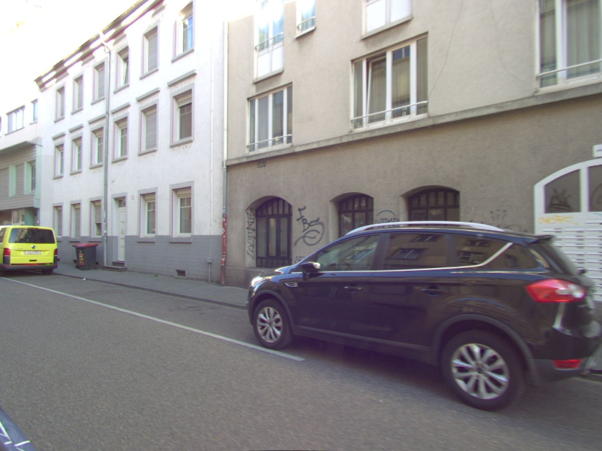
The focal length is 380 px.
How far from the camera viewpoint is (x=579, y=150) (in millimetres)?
5565

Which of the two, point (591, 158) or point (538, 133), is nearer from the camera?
point (591, 158)

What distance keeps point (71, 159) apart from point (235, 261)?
42.0 feet

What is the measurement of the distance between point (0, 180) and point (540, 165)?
1127 inches

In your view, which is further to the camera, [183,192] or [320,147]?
[183,192]

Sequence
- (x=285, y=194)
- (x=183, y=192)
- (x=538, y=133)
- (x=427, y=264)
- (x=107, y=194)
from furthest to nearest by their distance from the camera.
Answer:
(x=107, y=194), (x=183, y=192), (x=285, y=194), (x=538, y=133), (x=427, y=264)

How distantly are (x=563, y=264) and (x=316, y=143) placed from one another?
19.5 feet

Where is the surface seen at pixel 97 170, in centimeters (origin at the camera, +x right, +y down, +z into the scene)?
(-896, -237, 1621)

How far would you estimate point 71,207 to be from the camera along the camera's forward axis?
18.0 meters

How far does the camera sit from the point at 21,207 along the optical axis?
21.3 meters

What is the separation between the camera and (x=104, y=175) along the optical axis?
15530 mm

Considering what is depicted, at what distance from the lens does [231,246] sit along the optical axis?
1060 centimetres

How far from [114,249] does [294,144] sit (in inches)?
401

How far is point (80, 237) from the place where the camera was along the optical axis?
17.1 m

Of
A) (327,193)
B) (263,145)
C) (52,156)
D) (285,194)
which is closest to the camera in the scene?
(327,193)

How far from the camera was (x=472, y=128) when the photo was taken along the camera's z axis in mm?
6565

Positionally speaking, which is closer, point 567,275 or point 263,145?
point 567,275

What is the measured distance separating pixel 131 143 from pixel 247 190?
697 centimetres

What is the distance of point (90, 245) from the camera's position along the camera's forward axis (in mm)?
15400

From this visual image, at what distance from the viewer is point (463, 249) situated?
3.74 metres

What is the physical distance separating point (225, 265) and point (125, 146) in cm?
859

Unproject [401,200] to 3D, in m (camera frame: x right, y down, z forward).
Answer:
(1.95, -0.48, 7.36)

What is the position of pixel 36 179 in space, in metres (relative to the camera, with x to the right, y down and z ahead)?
(-14.62, -2.49, 20.29)
